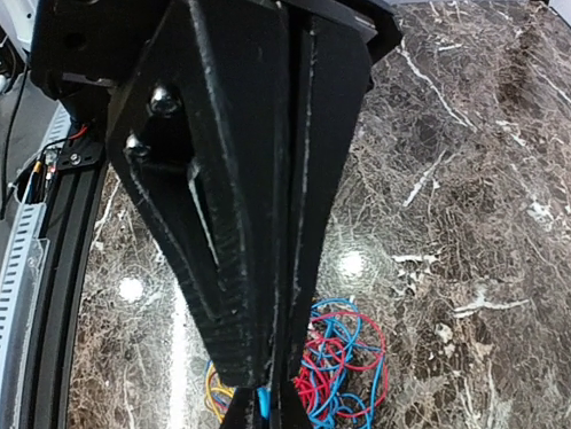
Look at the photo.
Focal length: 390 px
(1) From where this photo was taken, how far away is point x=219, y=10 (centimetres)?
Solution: From where the picture was taken, point x=219, y=10 is about 6.5 centimetres away.
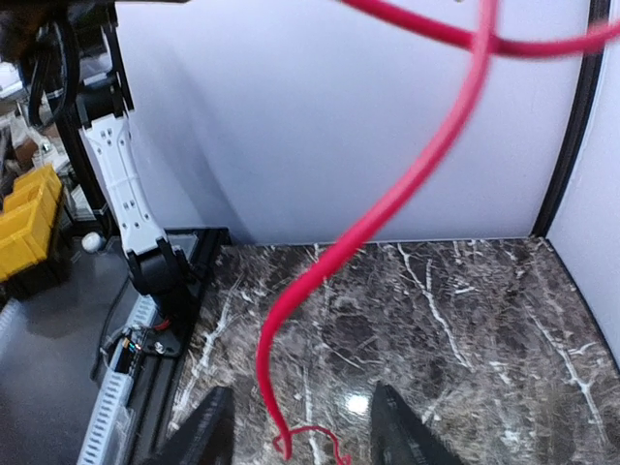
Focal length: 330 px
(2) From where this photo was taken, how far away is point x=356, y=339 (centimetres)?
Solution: From where the picture was taken, point x=356, y=339 is about 47.4 centimetres away.
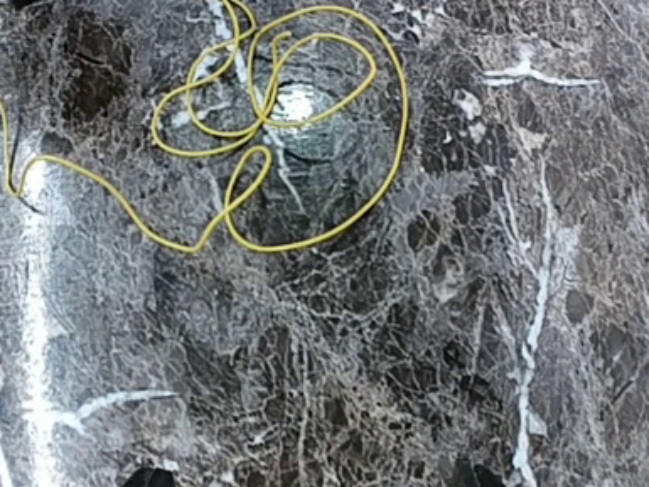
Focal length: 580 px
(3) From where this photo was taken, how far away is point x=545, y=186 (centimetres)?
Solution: From where the picture was taken, point x=545, y=186 is about 26.8 centimetres away.
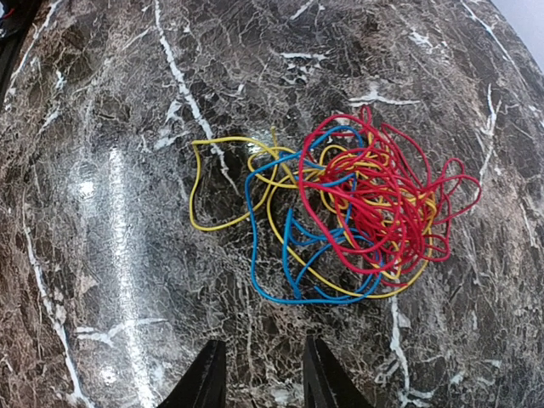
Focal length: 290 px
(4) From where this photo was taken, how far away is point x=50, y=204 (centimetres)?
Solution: From where the picture was taken, point x=50, y=204 is about 18.7 centimetres away.
